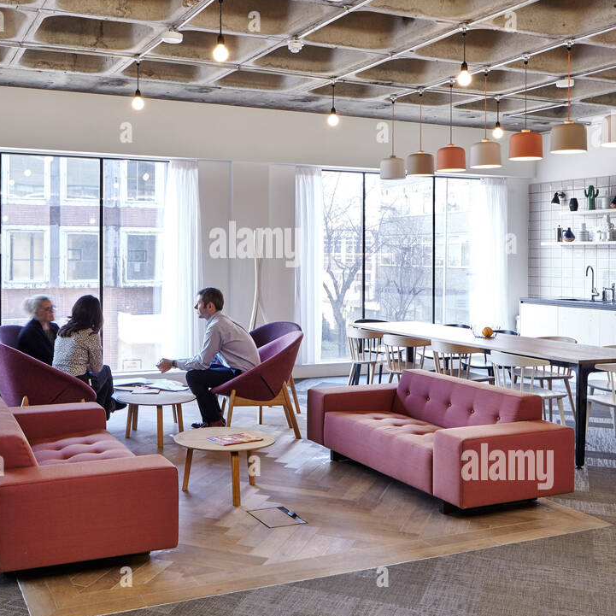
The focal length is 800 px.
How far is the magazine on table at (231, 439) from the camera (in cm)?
497.7
